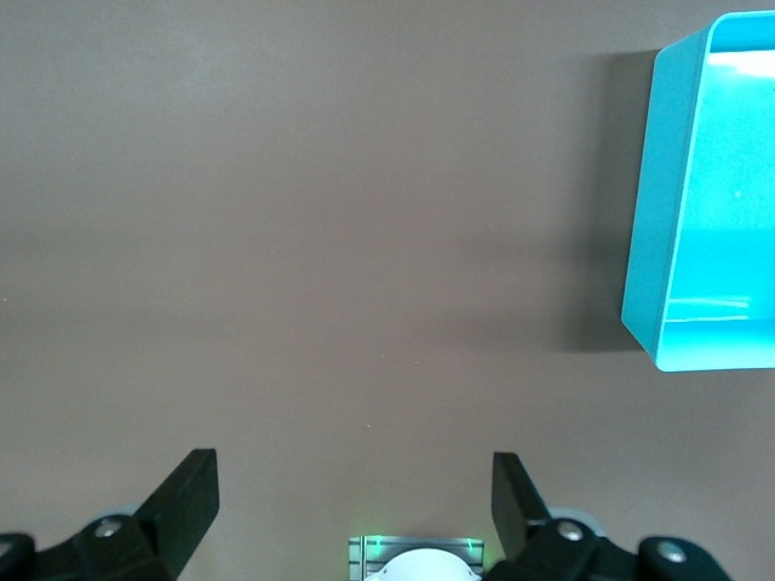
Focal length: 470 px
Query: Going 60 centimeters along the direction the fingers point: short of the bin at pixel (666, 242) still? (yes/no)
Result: no
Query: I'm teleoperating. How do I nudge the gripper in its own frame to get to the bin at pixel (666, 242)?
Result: right: 0.283 meters, up: 0.074 meters and forward: 0.298 meters
